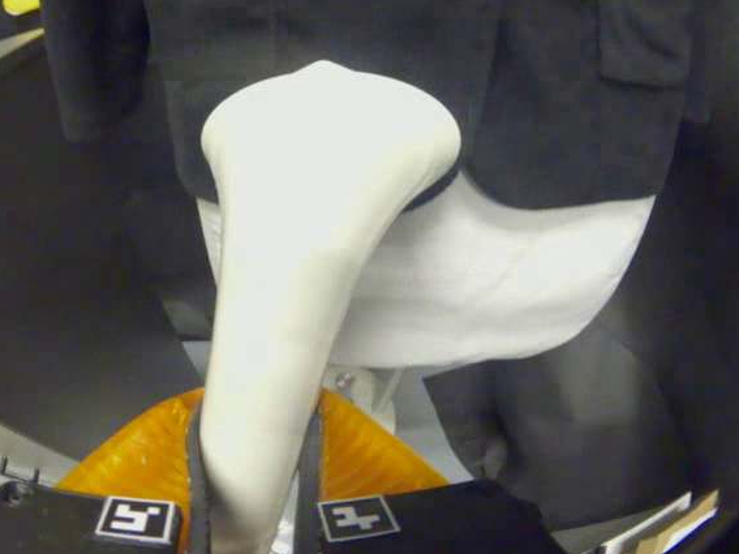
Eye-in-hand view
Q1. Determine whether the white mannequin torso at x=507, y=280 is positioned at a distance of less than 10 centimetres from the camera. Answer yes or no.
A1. No.

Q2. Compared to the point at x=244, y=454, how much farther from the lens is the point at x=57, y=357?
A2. 16.7 centimetres.

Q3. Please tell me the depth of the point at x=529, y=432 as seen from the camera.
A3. 81.0 centimetres.

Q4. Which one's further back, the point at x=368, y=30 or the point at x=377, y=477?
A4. The point at x=368, y=30.

